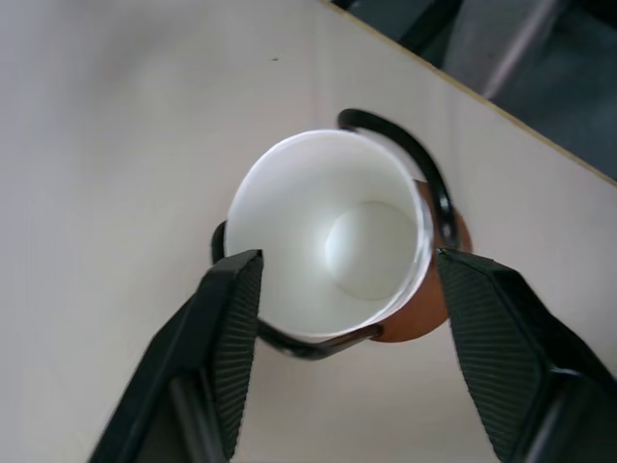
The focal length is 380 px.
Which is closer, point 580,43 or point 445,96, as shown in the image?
point 445,96

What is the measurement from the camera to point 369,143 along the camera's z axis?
0.15 m

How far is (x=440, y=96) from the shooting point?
0.25m

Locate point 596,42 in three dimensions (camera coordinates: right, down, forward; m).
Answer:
(0.657, -0.434, 0.854)

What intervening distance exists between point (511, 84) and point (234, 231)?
0.38 meters

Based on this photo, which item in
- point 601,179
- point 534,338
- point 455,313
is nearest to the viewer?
point 534,338

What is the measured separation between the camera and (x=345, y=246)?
220mm

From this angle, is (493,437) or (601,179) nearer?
(493,437)

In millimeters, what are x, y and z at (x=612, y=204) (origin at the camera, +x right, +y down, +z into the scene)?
(168, -16, 206)

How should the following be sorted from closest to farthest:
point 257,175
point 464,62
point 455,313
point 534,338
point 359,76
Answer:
point 534,338
point 455,313
point 257,175
point 359,76
point 464,62

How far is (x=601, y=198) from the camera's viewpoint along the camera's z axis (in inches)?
8.20

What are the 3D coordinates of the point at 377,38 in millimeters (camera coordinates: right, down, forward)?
(49, -138, 267)

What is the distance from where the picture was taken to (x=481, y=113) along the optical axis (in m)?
0.24

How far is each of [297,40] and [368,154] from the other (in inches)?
7.02

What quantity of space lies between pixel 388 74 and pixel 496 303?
0.23 m

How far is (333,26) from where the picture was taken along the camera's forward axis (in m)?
0.28

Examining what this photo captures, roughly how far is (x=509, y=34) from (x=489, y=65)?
0.04 metres

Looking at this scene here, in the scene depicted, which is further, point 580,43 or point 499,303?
point 580,43

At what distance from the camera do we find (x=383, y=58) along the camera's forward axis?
264mm

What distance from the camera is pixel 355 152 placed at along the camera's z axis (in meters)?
0.16

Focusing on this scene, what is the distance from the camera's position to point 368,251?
8.52 inches

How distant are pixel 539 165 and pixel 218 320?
0.22m
